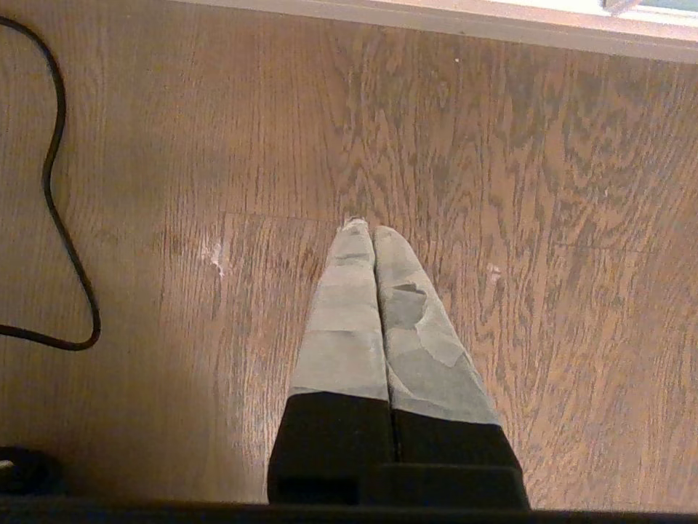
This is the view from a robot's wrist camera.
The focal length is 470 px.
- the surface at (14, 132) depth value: 0.50 m.
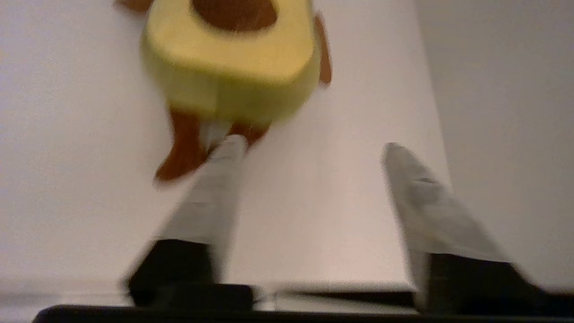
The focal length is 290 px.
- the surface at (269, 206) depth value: 0.24 m.
